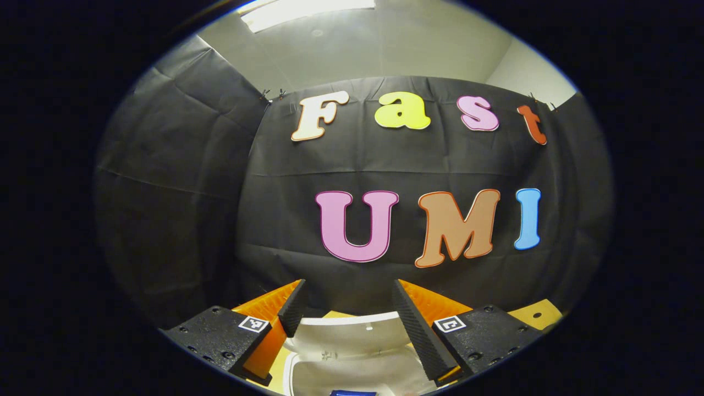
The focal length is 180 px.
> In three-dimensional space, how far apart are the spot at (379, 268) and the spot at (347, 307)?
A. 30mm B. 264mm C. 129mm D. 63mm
B.
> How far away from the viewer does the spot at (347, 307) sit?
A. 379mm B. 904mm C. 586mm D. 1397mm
C.
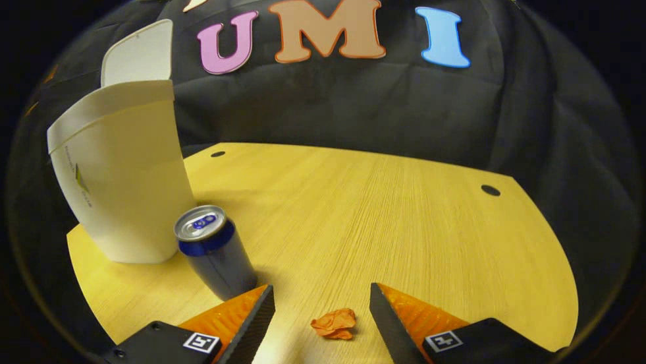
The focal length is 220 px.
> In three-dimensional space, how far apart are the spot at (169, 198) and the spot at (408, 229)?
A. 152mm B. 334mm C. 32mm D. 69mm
B.
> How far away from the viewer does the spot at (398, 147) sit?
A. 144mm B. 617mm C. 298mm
B.
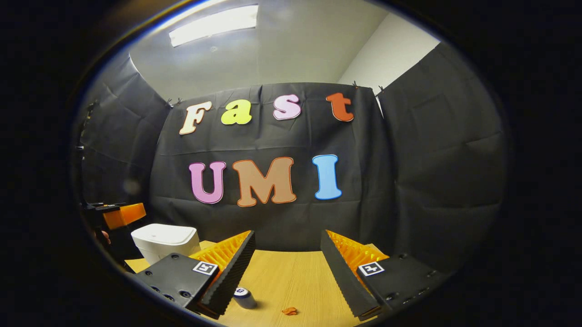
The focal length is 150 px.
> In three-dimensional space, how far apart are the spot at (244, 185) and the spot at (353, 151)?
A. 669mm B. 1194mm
A.
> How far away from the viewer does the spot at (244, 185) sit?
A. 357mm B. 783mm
B.
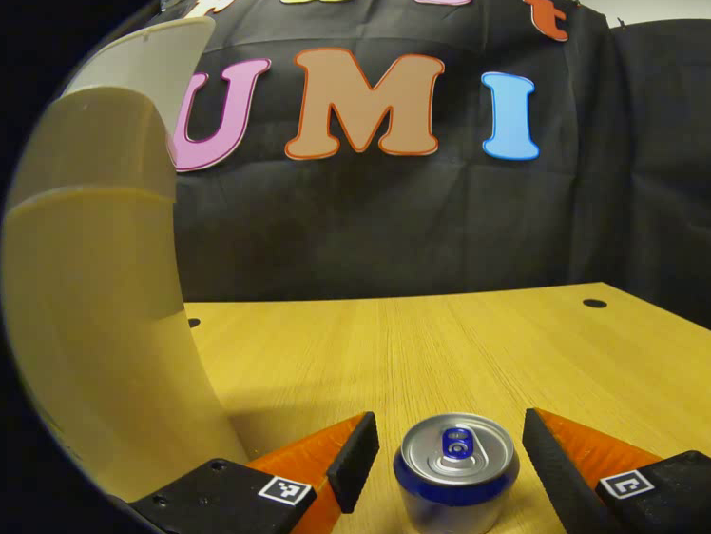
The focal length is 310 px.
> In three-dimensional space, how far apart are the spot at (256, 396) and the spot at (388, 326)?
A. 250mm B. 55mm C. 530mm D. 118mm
A.
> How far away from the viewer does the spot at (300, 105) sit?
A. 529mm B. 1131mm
A.
